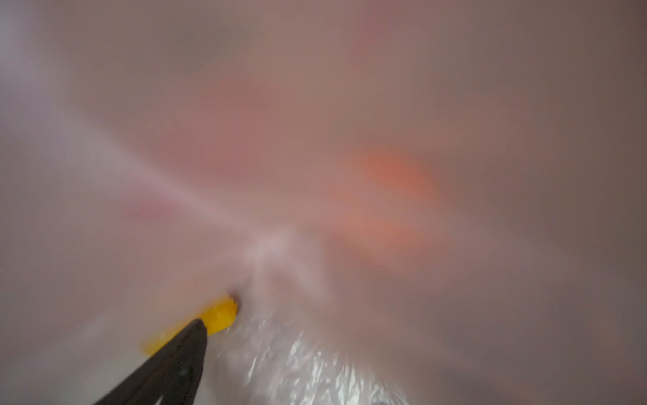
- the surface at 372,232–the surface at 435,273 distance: 0.041 meters
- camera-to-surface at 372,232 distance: 0.146 meters
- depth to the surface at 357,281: 0.143 meters
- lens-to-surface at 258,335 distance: 0.161 meters
